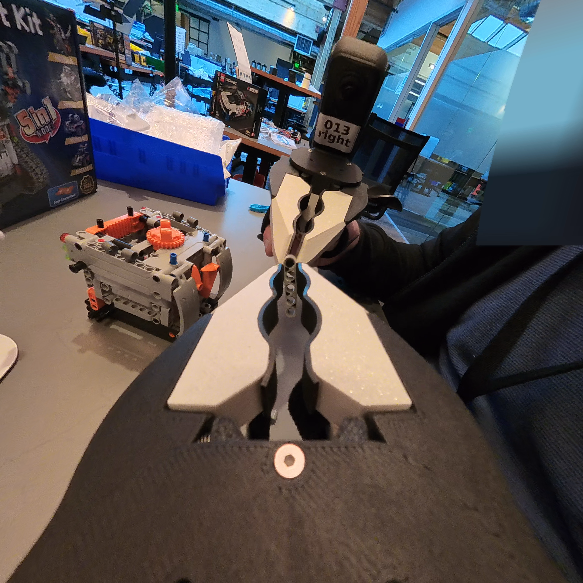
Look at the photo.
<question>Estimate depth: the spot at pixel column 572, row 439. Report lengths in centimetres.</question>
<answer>16.6 centimetres</answer>
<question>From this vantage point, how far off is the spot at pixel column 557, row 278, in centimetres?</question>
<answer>20.4 centimetres</answer>
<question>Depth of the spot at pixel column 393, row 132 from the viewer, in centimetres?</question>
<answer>165.0 centimetres</answer>
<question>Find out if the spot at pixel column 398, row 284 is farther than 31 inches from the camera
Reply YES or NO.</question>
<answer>NO</answer>
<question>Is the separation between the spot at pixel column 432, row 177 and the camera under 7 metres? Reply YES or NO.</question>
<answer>YES</answer>
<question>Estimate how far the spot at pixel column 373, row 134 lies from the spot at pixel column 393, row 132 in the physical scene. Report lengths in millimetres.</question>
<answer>136 millimetres</answer>
